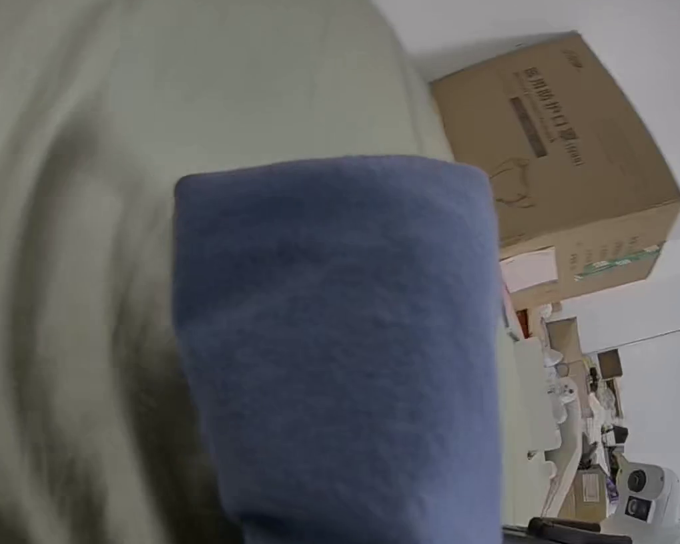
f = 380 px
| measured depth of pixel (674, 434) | 207 centimeters |
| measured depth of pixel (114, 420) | 8 centimeters |
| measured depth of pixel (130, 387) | 9 centimeters |
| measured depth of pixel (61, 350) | 8 centimeters |
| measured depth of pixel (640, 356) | 245 centimeters |
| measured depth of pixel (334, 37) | 39 centimeters |
